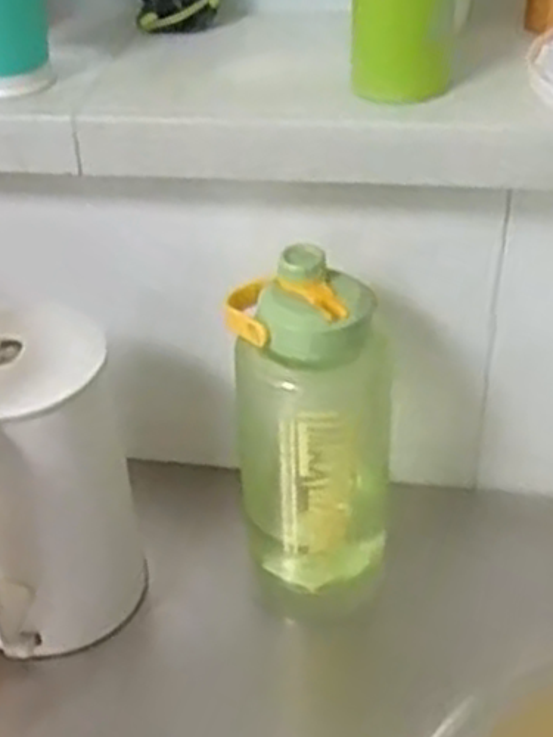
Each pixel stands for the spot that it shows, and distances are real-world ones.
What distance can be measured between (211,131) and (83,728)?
1.468 feet

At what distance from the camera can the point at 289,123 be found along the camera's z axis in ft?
2.458

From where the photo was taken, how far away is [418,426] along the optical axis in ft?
3.045

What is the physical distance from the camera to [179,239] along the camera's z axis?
1.007m

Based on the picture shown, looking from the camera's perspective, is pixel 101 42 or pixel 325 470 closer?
pixel 325 470

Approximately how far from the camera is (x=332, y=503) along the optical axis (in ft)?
2.583

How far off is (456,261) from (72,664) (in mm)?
427

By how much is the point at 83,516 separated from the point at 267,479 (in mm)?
140

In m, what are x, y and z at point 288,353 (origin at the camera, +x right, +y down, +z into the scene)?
(0.007, -0.010, 0.736)

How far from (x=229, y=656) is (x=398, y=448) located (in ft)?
0.777

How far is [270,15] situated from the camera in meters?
0.895

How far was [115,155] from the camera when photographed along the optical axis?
2.523 feet

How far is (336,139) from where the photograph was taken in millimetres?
742

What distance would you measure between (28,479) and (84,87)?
0.296 metres

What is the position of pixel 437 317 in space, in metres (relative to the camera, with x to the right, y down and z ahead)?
(0.125, -0.039, 0.862)

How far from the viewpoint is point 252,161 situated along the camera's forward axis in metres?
0.743

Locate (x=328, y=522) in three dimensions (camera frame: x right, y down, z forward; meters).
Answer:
(0.037, 0.114, 0.799)

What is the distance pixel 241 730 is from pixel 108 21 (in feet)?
2.025

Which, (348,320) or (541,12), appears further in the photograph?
(541,12)

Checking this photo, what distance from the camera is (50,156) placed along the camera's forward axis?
782 mm

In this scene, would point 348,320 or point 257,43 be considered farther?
point 257,43
